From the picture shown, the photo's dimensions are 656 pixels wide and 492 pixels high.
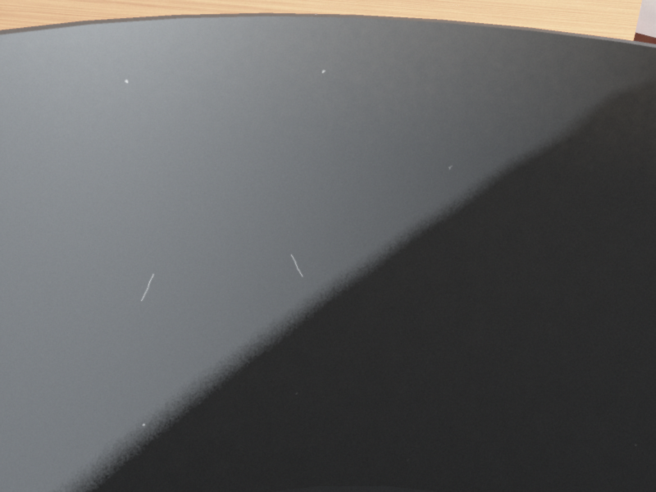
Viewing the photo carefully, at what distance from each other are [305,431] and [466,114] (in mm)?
82

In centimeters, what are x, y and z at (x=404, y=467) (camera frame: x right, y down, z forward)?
(1.8, 5.3, 22.2)

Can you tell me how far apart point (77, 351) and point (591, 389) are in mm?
109

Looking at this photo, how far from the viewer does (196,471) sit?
8.20 inches

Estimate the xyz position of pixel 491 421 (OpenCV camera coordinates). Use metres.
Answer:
(0.038, 0.040, 0.214)

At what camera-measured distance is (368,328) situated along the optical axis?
0.206 metres

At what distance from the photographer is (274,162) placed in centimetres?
18.5

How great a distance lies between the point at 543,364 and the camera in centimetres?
20.5

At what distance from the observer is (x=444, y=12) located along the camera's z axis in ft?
2.563

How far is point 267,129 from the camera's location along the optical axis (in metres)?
0.182

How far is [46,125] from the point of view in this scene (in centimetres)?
15.7

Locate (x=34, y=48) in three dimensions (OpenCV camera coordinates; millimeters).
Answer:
(-48, -32, 151)

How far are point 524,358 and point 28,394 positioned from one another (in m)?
0.104

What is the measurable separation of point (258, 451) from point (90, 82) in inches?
3.77

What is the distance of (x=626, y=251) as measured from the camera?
7.43 inches

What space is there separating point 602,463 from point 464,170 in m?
0.074

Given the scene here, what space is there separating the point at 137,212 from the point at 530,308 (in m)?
0.086

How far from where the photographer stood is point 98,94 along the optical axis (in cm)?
16.2
